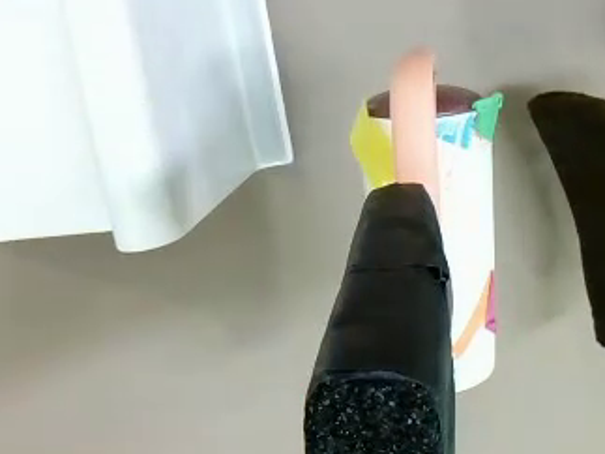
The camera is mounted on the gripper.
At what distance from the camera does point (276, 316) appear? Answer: 13.9 inches
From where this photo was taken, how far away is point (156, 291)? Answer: 12.8 inches
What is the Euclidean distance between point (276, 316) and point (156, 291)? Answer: 2.6 inches
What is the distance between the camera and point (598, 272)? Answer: 14.0 inches
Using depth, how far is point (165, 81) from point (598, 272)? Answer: 10.1 inches
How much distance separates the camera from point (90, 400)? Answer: 12.7 inches
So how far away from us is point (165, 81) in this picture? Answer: 9.2 inches
